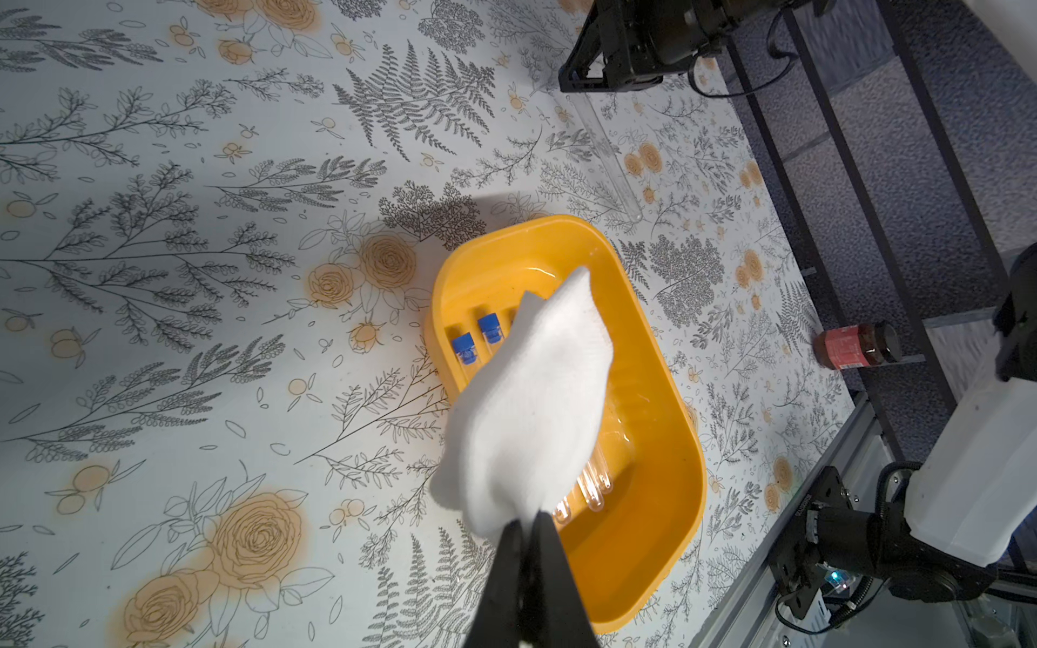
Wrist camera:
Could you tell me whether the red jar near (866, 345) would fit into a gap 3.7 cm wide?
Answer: No
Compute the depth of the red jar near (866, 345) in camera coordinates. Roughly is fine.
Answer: About 51 cm
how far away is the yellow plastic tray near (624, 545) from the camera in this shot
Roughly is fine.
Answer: About 28 cm
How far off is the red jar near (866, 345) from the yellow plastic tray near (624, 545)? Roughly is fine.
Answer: About 48 cm
